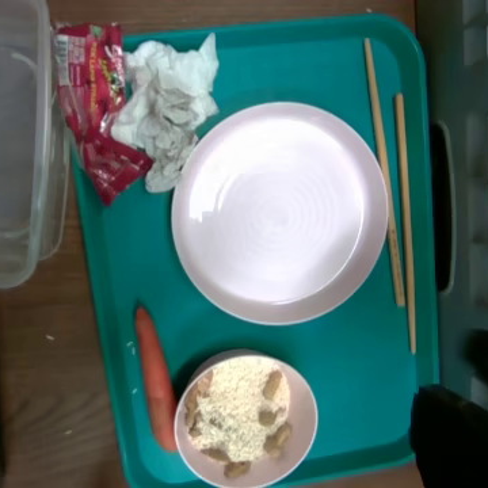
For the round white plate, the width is 18.7 cm.
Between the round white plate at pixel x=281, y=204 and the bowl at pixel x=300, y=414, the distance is 18.6 cm.
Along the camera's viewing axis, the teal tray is 37.3 cm out.
